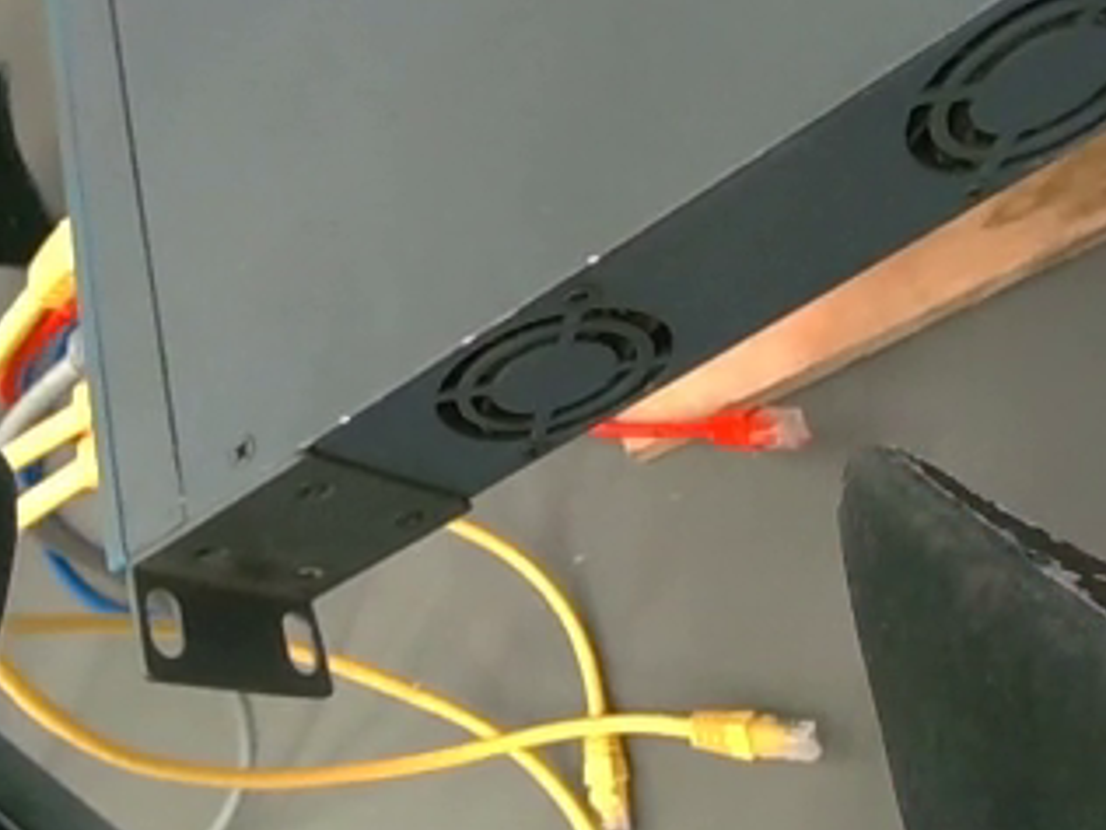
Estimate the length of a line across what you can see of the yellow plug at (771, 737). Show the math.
Real size ≈ 4.1 cm
Opposite edges: (691, 737), (817, 737)
Apparent size = 817 - 691 = 126 px
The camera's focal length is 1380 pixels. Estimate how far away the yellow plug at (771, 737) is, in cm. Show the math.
Depth = focal length * real size / apparent size = 1380 * 4.1 / 126 = 44.9 cm
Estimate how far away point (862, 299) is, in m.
0.480
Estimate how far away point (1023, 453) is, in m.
0.442
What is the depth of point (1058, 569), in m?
0.107
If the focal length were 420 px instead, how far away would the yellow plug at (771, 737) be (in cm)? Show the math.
Depth = focal length * real size / apparent size = 420 * 4.1 / 126 = 13.7 cm
